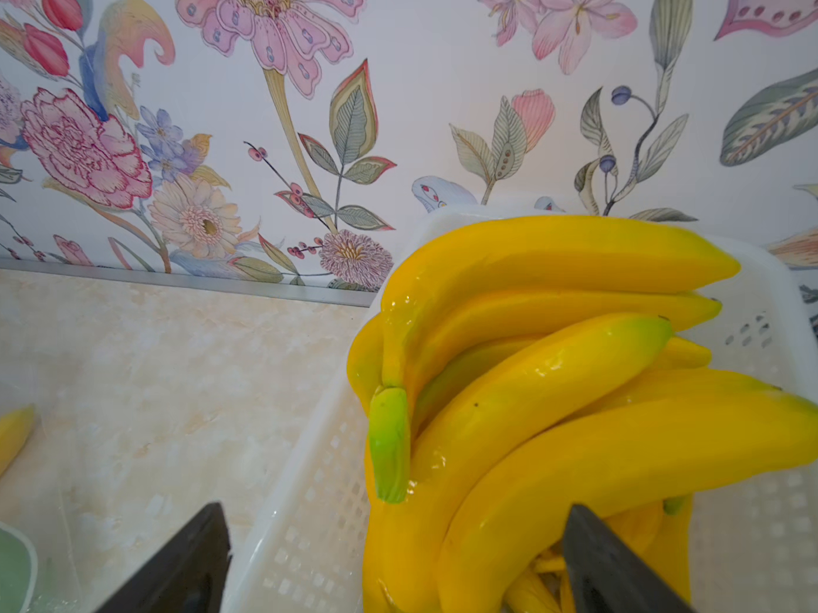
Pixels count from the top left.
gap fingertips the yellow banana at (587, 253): 173 mm
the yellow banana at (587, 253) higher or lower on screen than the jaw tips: higher
